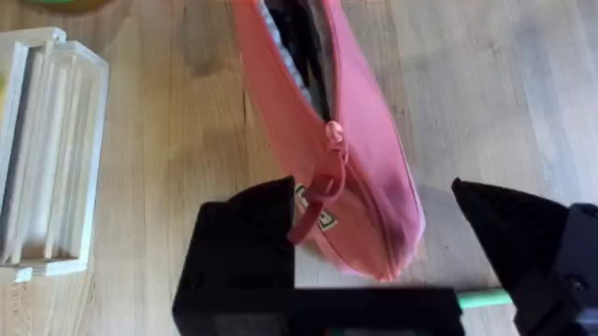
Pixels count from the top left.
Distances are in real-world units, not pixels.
What's the length of the vector from the point at column 150, row 310 to the point at column 498, row 66?

345 mm

camera to the point at column 150, row 310 distance pls

274 mm

depth from camera for the point at column 80, row 198

286 mm

Camera-to-point at column 405, row 92 range?

283 mm

